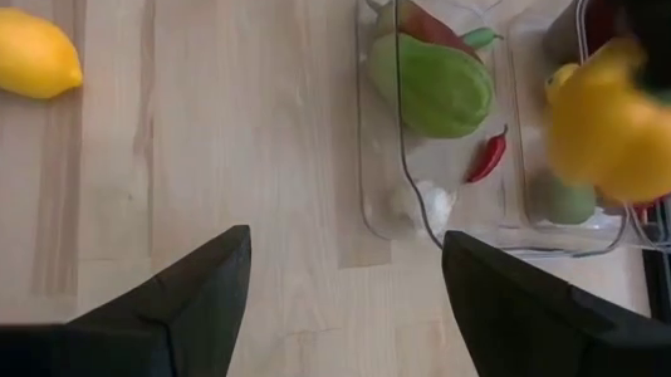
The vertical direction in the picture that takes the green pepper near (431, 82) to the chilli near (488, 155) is down.
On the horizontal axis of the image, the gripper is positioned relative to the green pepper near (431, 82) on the left.
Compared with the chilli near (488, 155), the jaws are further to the left in the image.
